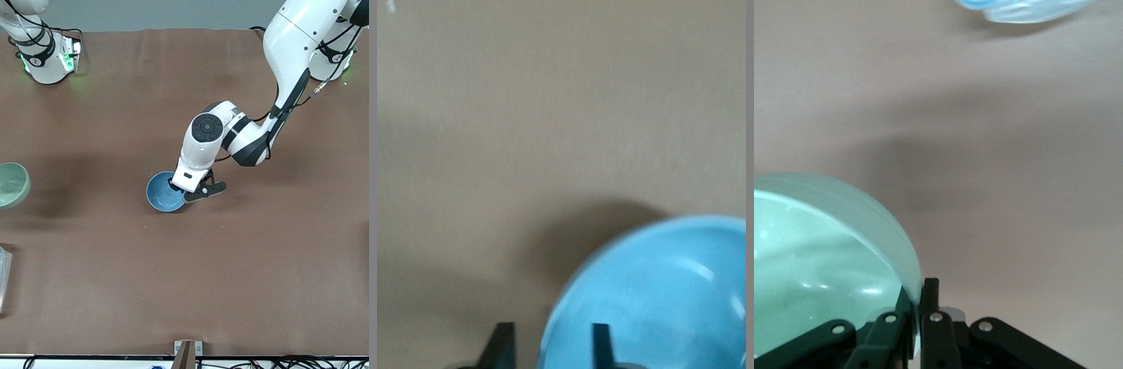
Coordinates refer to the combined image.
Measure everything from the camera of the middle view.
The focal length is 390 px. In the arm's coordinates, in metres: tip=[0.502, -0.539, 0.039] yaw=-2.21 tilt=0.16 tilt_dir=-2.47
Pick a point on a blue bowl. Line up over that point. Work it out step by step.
Blue bowl: at (705, 319)
Going straight down, the gripper lands at: (549, 352)
Error right in the image ≈ 0.082 m
Error up in the image ≈ 0.001 m
Image right, in the arm's axes = (cos(yaw), sin(yaw)) = (cos(-2.21), sin(-2.21)) = (-0.597, -0.803)
Image up, in the arm's axes = (-sin(yaw), cos(yaw)) = (0.803, -0.597)
Move = error right · image right + error up · image up = 0.082 · (-0.597, -0.803) + 0.001 · (0.803, -0.597) = (-0.048, -0.066) m
Target = tip + move = (0.502, -0.539) + (-0.048, -0.066) = (0.454, -0.605) m
Length of the move = √((-0.048)² + (-0.066)²) = 0.082 m
Lined up to begin with (within 0.02 m)? 0.082 ≥ 0.02, so no
